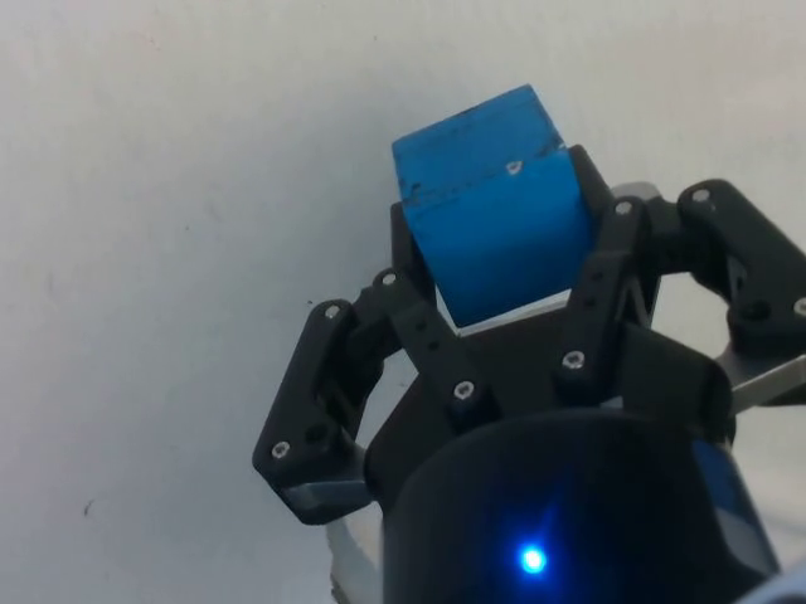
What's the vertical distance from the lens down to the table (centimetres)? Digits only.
37.2

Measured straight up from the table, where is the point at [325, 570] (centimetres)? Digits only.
0.0

